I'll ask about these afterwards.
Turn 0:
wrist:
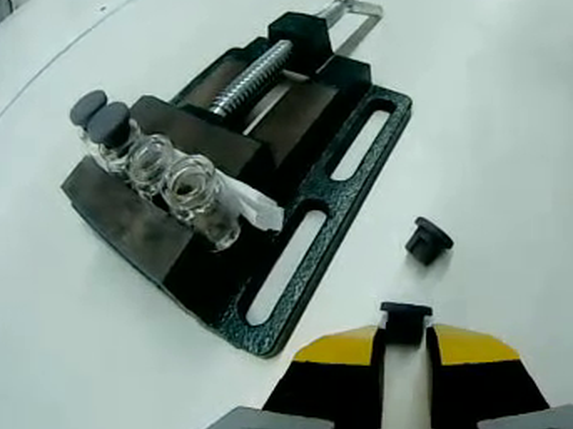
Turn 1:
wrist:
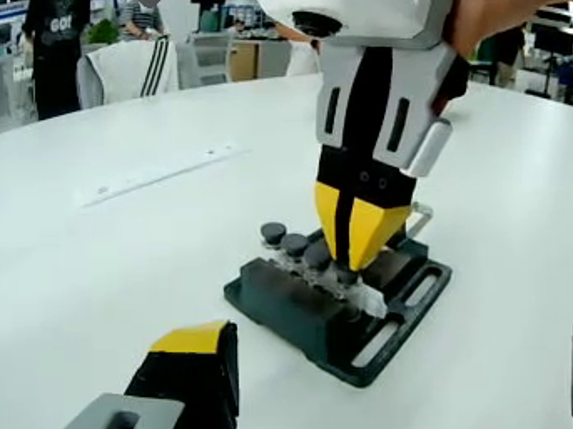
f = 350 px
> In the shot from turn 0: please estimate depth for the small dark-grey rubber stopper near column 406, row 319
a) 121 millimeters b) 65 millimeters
a
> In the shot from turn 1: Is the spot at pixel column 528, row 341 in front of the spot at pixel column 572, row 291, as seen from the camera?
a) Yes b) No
a
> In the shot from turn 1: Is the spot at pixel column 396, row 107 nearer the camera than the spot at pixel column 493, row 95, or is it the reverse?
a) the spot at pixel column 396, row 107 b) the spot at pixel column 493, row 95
a
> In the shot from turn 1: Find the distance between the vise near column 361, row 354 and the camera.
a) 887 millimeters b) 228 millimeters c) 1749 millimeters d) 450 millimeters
b
